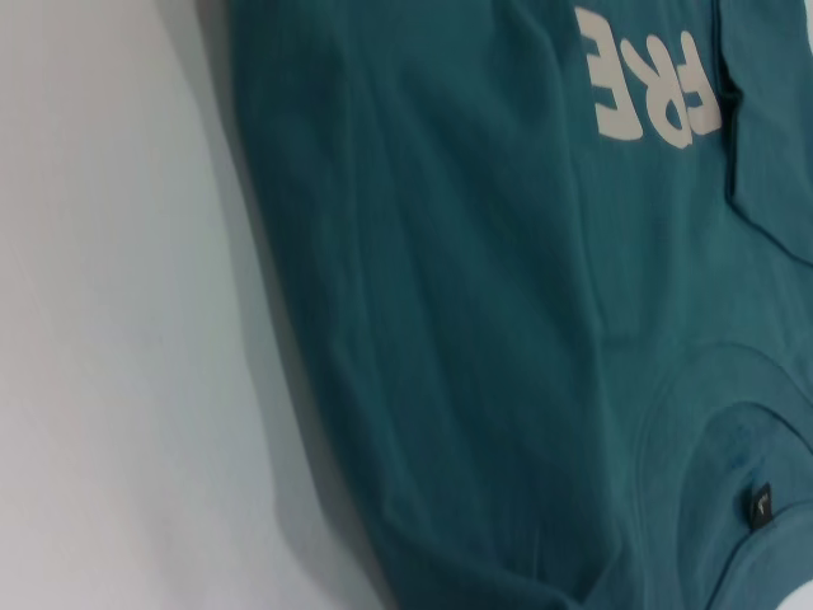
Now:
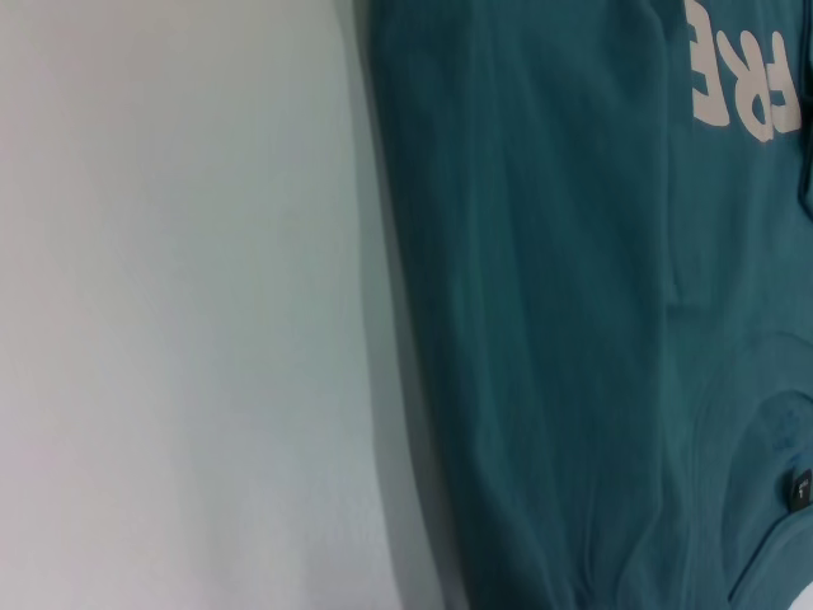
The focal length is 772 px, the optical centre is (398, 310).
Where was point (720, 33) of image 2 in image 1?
[625, 41]
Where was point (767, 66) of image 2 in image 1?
[678, 68]
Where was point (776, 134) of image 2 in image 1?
[695, 137]
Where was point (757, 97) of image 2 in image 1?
[671, 102]
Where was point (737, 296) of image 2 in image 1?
[669, 314]
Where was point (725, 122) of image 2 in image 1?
[638, 134]
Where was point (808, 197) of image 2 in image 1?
[736, 197]
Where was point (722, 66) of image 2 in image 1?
[629, 76]
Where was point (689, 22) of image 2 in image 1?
[585, 35]
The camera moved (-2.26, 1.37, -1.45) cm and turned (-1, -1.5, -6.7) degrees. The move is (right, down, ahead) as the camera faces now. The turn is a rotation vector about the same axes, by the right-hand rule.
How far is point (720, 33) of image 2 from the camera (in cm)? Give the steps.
Match in image 1: (625, 41)
Lens distortion: small
Without the rotation = (625, 41) rotated by (1, 1.5, 6.7) degrees = (680, 53)
Shift in x = 680 - 720 = -40 px
Pixels from centre = 680 - 398 = 282 px
Depth = (focal length * move right - pixels from centre * move ahead) / shift = (772 * (-2.26) - 282 * (-1.45)) / (-40) = (-1744.72 - (-408.9)) / (-40) = -1335.82 / (-40) = 33.4 cm
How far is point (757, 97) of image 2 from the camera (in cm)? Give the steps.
Match in image 1: (671, 102)
Lens distortion: small
Without the rotation = (671, 102) rotated by (1, 1.5, 6.7) degrees = (719, 120)
Shift in x = 719 - 757 = -38 px
Pixels from centre = 719 - 398 = 321 px
Depth = (focal length * move right - pixels from centre * move ahead) / shift = (772 * (-2.26) - 321 * (-1.45)) / (-38) = (-1744.72 - (-465.45)) / (-38) = -1279.27 / (-38) = 33.7 cm
